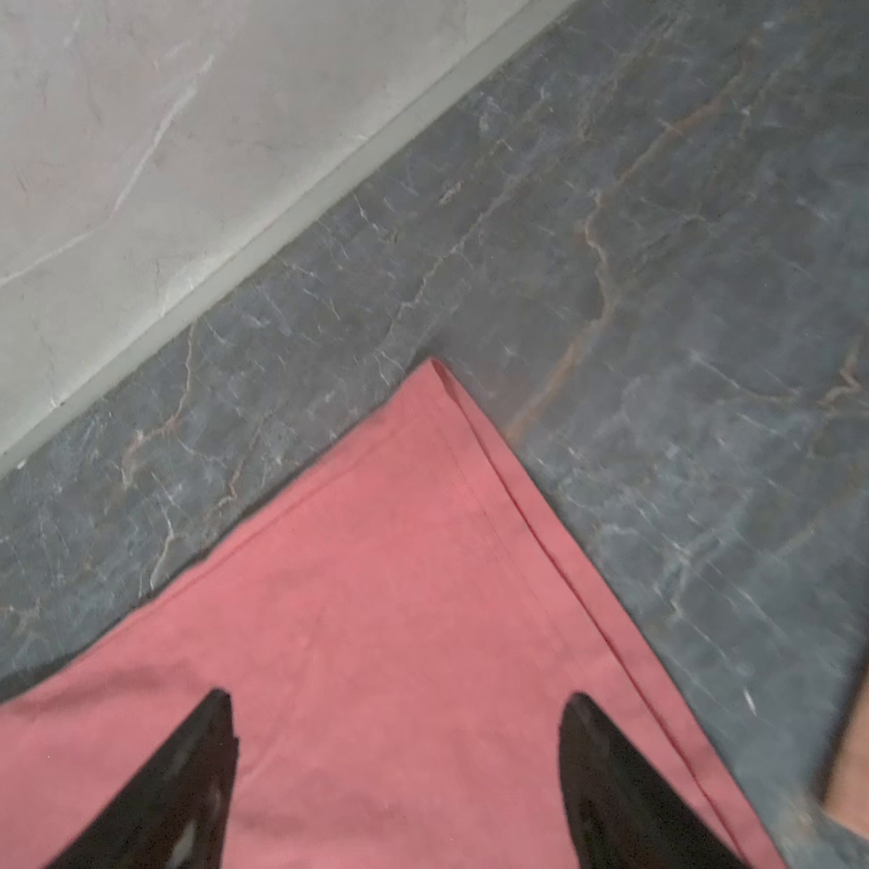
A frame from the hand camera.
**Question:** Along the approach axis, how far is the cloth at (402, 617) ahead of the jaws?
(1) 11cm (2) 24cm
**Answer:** 1

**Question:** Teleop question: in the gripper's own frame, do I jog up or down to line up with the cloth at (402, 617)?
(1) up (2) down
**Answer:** 2

